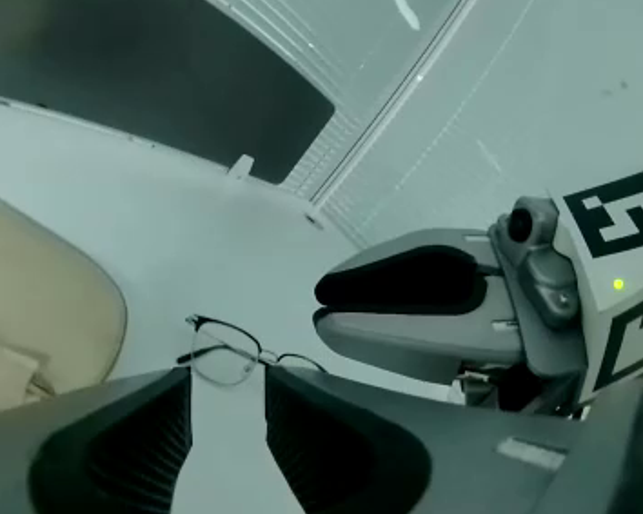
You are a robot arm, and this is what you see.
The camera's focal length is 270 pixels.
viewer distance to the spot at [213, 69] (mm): 359
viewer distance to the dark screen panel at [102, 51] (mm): 226
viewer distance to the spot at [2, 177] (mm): 134
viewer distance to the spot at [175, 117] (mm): 374
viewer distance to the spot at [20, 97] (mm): 180
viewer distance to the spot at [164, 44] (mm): 279
